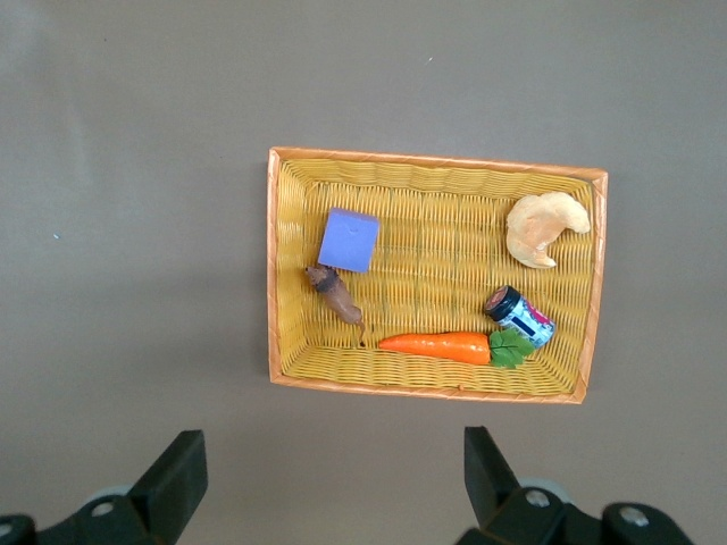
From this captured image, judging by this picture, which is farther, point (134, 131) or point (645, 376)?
point (645, 376)

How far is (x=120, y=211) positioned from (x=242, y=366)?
260 millimetres

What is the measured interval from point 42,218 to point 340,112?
417 millimetres

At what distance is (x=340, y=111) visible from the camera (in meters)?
0.553

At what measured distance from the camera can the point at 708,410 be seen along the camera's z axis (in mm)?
601

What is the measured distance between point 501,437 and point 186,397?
441 millimetres

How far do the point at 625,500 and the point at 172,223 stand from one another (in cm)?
73.7

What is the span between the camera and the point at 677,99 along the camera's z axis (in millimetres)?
546

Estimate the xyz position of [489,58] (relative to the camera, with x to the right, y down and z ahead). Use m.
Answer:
(0.153, -0.269, 0.543)

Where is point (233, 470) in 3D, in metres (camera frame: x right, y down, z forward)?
(-0.188, 0.278, 0.619)

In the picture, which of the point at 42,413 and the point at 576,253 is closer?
the point at 576,253

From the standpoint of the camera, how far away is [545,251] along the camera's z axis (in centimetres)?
55.8

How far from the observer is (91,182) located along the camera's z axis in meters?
0.569

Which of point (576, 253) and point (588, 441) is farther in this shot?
point (588, 441)

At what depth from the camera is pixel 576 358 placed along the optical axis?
541mm

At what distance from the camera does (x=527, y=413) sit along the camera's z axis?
604mm

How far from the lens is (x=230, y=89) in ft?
1.808
